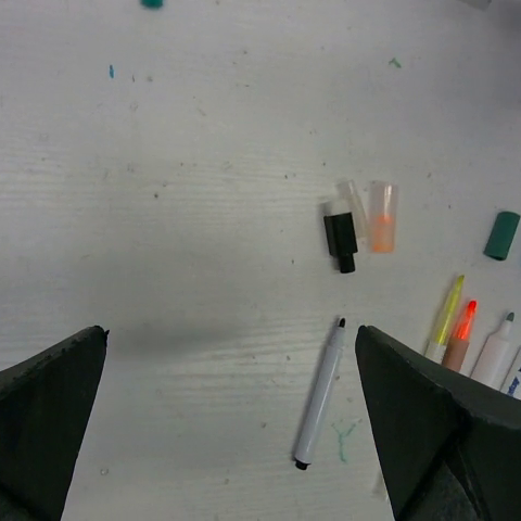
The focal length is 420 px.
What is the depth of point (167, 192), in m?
0.217
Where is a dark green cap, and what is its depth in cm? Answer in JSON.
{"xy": [502, 236], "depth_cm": 26.5}
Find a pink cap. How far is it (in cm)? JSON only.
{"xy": [384, 217], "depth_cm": 24.1}
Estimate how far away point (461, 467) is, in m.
0.077
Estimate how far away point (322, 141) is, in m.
0.237
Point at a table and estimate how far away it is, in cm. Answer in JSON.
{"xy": [68, 163], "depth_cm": 20.4}
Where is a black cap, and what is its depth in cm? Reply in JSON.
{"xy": [340, 240], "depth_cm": 23.1}
